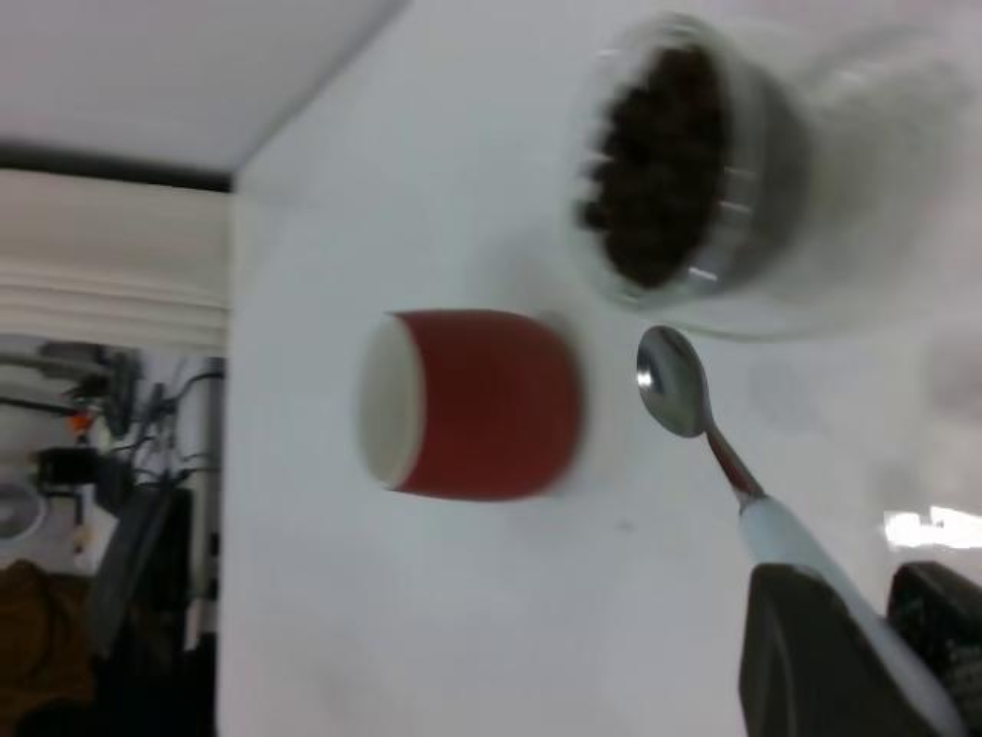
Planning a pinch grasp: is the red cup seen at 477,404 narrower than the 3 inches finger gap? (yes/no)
No.

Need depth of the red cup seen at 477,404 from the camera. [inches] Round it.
16 inches.

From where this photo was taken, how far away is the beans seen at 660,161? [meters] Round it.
0.29 meters.

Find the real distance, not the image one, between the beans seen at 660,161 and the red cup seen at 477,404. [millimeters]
149 millimeters.

